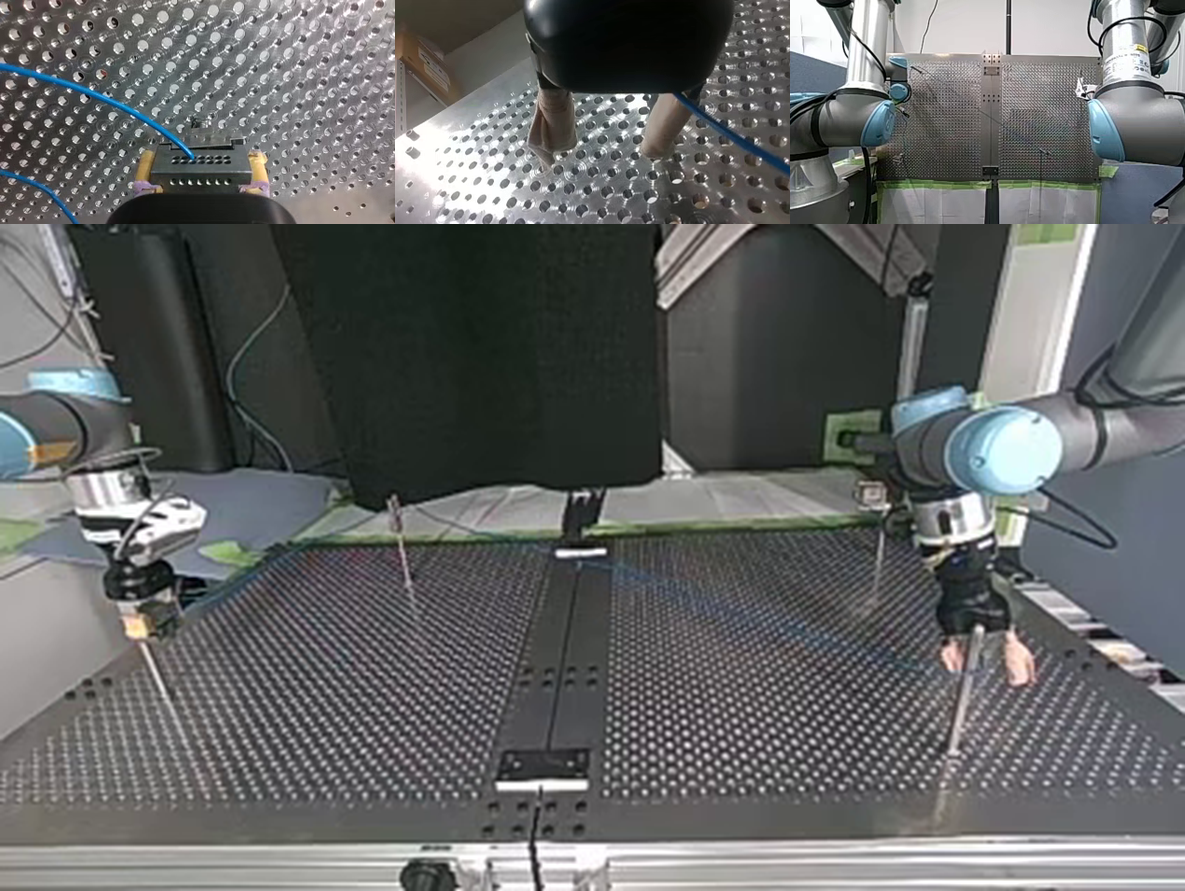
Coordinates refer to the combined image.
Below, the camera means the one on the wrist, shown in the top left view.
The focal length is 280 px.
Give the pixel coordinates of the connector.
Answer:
(200, 176)

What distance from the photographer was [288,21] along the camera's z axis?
24.0 centimetres

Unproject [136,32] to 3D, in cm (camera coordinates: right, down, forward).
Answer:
(-5.3, -7.5, 24.0)

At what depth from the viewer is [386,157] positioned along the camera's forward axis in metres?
0.304

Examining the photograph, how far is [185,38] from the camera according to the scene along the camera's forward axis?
244mm

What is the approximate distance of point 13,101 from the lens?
0.262 metres

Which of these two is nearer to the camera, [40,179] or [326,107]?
[326,107]

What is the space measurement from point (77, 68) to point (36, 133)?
8.2 cm

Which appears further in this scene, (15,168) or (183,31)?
(15,168)

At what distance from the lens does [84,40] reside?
0.793ft

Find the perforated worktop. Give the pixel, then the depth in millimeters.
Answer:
(302,70), 260 millimeters

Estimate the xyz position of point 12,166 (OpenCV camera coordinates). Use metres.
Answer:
(-0.194, 0.049, 0.293)

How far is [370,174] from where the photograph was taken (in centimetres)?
31.3

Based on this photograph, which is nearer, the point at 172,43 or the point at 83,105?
the point at 172,43

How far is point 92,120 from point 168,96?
8.1cm

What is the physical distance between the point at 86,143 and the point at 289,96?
0.680 ft

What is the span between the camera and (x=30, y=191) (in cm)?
31.0

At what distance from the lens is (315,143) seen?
0.295 meters

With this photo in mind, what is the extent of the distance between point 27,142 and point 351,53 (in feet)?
1.053

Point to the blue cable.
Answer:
[93, 95]
